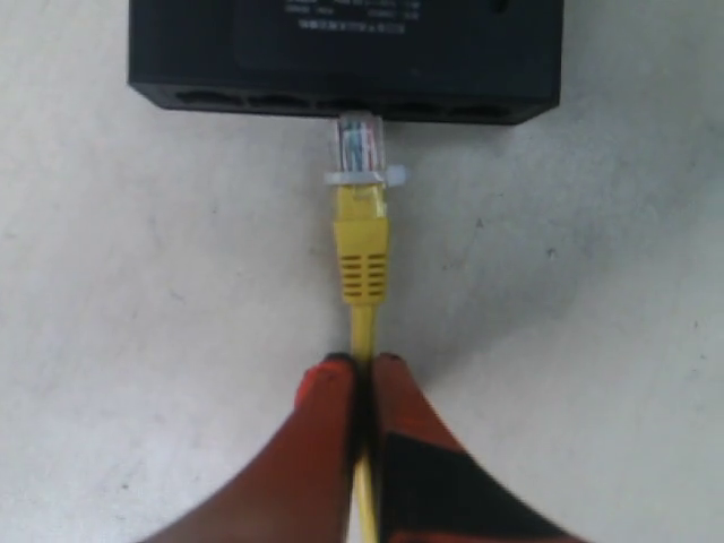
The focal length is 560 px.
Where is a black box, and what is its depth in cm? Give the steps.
Position in the image: (448, 61)
Edges: (129, 62), (560, 62)
Size in pixels = 560 - 129 = 431 px
True size ~ 7.7 cm
Distance = focal length * true size / size in pixels = 560 * 7.7 / 431 = 10.0 cm
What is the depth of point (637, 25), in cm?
13.2
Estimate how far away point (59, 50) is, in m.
0.12
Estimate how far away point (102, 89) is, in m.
0.12
